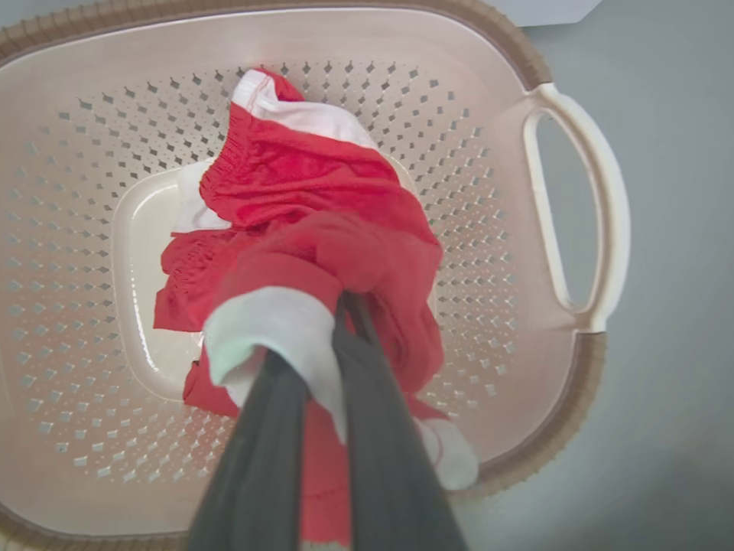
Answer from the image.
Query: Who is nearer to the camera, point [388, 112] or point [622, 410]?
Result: point [388, 112]
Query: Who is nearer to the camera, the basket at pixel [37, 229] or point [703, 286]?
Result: the basket at pixel [37, 229]
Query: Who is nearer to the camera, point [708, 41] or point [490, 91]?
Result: point [490, 91]
